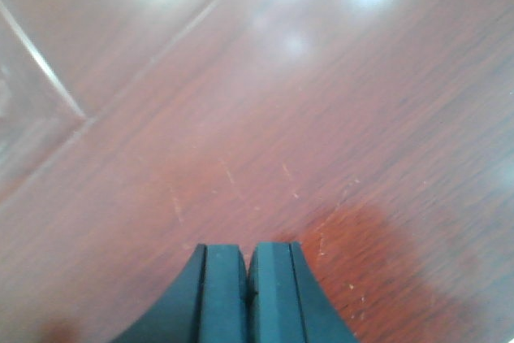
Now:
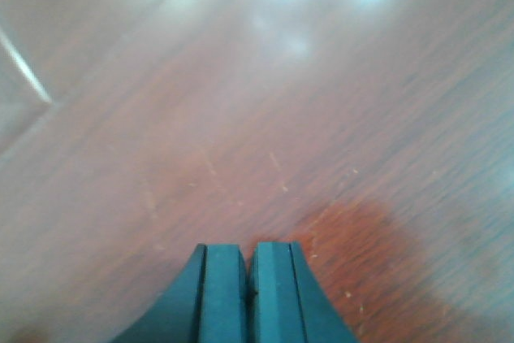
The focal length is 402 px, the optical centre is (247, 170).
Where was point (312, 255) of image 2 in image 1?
[320, 253]
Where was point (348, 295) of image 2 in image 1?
[351, 287]
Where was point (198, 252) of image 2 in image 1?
on the gripper
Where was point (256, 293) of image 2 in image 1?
on the gripper
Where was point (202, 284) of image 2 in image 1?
on the gripper
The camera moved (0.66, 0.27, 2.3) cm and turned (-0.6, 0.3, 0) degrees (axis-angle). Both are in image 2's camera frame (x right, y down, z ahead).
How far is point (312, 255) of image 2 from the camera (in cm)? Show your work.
Match in image 1: (320, 253)
Lens distortion: small
Corrected for the turn = (320, 253) rotated by (0.6, -0.3, 0) degrees = (318, 249)
Disparity in x = 318 − 312 = 6 px, too small to triangulate
Estimated depth ≈ 14.3 cm
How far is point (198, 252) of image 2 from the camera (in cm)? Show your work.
Match in image 1: it moves with the camera, so can't triangulate
Estimated depth ≈ 10.4 cm
